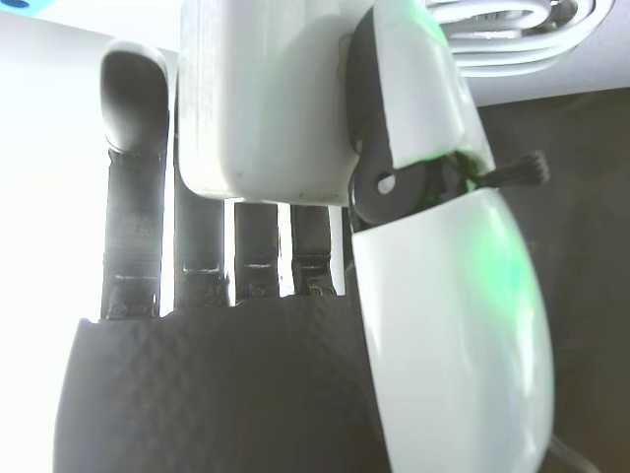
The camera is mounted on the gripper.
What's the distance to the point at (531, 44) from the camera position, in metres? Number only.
0.191
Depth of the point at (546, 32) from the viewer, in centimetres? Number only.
18.7
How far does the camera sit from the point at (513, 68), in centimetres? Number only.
20.5
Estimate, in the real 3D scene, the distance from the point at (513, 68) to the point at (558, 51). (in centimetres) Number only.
2.6
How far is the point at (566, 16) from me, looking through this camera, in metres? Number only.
0.179
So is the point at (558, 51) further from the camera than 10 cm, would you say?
yes
